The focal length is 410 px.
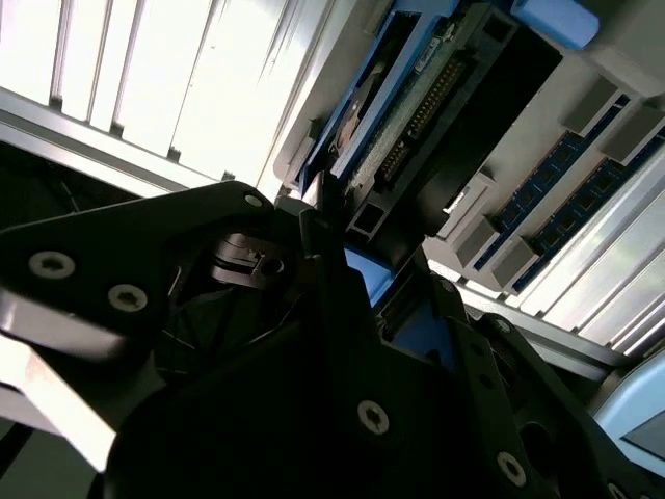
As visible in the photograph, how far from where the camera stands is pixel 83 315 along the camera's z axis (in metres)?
0.062

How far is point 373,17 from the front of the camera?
0.234 metres

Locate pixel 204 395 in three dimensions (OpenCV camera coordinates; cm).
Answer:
(-2.0, 2.3, 6.5)

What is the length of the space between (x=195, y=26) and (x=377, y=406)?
0.255m

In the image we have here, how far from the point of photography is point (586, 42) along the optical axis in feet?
0.332

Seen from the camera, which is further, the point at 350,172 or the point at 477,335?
the point at 350,172

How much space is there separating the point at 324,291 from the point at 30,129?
0.953 feet

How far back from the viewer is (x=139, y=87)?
26.3 centimetres

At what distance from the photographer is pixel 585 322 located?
356 mm

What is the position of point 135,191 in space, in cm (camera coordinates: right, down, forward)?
(-14.2, -4.0, 29.7)

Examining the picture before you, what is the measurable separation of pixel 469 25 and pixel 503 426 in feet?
0.319

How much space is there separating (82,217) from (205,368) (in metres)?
0.038

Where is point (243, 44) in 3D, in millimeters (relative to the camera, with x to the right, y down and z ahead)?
(-54, -124, 250)

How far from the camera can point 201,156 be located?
285 mm

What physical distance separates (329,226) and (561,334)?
0.329m

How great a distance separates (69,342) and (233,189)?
57mm

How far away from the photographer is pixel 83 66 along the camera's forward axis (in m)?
0.257

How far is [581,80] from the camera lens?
0.821 feet

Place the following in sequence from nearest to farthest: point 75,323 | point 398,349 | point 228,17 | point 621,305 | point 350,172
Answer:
point 75,323, point 398,349, point 350,172, point 228,17, point 621,305

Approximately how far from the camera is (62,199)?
1.205 meters

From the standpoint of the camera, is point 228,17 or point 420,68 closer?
point 420,68

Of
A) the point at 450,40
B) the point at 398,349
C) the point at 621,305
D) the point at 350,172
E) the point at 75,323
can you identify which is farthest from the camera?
the point at 621,305

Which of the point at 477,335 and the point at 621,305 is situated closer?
the point at 477,335
